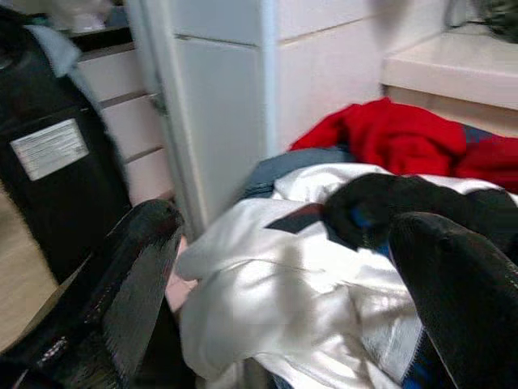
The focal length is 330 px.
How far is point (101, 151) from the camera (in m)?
0.42
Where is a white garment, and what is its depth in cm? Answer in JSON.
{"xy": [322, 311], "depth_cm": 18.5}
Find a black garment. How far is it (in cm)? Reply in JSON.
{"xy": [461, 283], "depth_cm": 7.0}
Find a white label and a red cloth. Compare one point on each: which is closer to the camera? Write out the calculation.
White label: pixel (47, 150), depth ≈ 36.6 cm
Red cloth: pixel (405, 139), depth ≈ 26.8 cm
Comparison: 26.8 < 36.6
Answer: red cloth
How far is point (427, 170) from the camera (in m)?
0.25
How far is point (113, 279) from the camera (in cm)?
6.2
